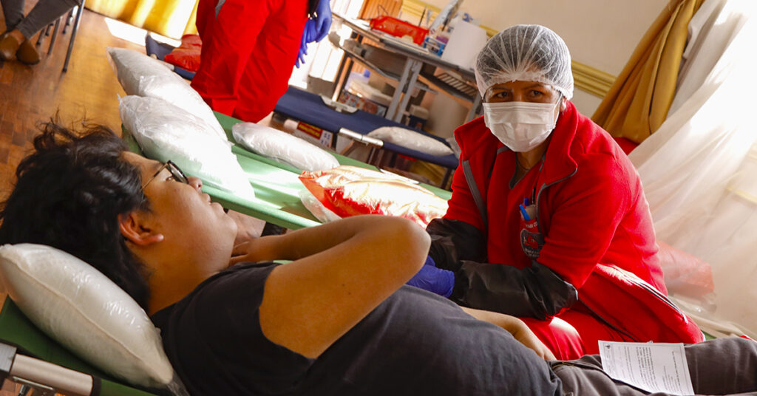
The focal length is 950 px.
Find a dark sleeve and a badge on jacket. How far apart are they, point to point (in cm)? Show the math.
Dark sleeve: pixel (494, 278), depth: about 207.0 cm
Badge on jacket: pixel (530, 230), depth: about 211.4 cm
Difference in the image plane: about 13.3 cm
Depth difference = 211.4 - 207.0 = 4.4 cm
Straight-line distance = sqrt(difference in the image plane^2 + depth difference^2) = sqrt(13.3^2 + 4.4^2) = 14.0 cm
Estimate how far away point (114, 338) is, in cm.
151.7
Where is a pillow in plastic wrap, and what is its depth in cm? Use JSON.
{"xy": [372, 193], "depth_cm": 246.8}
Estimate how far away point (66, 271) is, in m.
1.52
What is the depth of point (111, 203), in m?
1.59
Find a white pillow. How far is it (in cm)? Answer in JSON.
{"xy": [184, 143], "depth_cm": 222.9}
